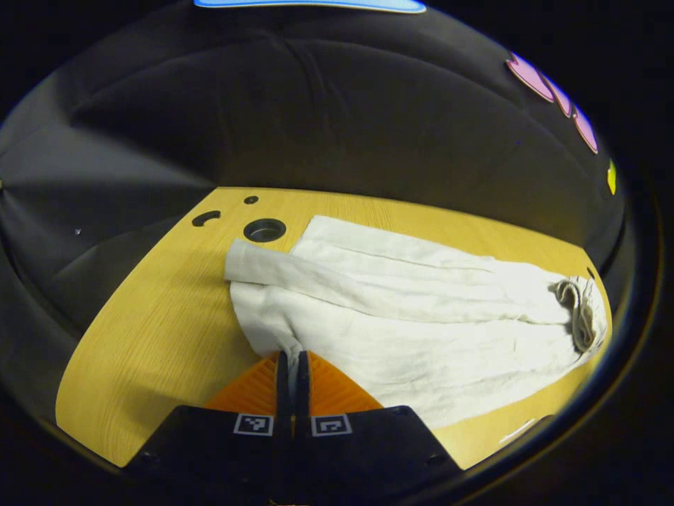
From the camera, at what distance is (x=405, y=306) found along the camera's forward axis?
0.190 metres

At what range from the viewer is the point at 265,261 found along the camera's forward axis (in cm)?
18.8

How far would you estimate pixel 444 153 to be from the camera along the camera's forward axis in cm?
25.7

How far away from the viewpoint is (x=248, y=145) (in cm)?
25.7

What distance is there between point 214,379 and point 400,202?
0.363 metres

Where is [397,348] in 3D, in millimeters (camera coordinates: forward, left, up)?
(162, -52, -85)

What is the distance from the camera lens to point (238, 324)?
0.166m

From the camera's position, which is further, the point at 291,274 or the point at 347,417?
the point at 291,274

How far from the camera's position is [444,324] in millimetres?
183

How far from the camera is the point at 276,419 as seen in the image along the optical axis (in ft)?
0.201

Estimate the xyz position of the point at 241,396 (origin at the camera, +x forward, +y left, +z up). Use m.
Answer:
(0.075, 0.040, -0.074)

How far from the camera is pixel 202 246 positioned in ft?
0.770

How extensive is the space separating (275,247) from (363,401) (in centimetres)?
20.5

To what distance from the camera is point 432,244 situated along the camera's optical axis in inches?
10.52

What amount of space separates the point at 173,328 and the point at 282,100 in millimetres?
299

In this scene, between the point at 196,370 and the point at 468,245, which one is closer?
the point at 196,370

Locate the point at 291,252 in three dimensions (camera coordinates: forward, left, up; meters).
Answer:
(0.238, 0.049, 0.000)

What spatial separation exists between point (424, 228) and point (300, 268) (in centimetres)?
21.0

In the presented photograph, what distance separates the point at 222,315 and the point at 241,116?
0.865ft

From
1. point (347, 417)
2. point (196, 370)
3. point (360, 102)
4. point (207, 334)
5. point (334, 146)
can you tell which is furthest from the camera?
point (334, 146)

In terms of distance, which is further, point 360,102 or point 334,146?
point 334,146

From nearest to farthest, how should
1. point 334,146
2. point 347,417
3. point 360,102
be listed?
point 347,417
point 360,102
point 334,146

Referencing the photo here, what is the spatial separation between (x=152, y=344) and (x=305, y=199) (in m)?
0.298
